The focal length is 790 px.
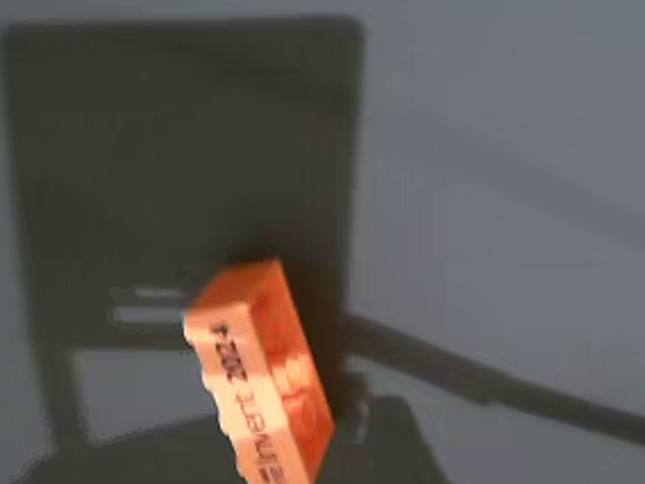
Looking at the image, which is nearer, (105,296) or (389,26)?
(389,26)

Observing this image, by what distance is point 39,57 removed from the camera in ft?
0.455

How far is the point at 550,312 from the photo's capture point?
0.130 metres

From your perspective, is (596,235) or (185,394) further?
(185,394)

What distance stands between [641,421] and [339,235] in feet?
0.203

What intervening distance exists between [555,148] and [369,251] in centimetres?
3.5

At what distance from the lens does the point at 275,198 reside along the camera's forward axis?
13.6 centimetres

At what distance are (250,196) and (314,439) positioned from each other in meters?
0.044

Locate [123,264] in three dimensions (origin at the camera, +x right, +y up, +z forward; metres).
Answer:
(-0.036, -0.004, 0.148)

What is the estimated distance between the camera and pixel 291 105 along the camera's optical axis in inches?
5.13

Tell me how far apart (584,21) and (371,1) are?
0.105 feet

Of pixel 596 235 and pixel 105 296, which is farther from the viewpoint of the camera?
pixel 105 296

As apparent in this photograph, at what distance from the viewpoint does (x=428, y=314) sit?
0.136 meters

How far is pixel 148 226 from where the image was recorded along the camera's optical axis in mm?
144

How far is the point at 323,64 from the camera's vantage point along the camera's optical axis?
127 millimetres

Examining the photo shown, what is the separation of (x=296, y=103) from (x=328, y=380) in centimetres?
5.1

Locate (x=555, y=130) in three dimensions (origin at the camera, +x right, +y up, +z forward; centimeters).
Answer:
(3.6, 1.7, 12.1)

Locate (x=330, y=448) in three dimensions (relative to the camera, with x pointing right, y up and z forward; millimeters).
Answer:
(2, -40, 151)

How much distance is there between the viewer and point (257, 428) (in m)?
0.132

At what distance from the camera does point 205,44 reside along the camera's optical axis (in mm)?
131

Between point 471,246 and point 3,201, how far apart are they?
3.38 inches
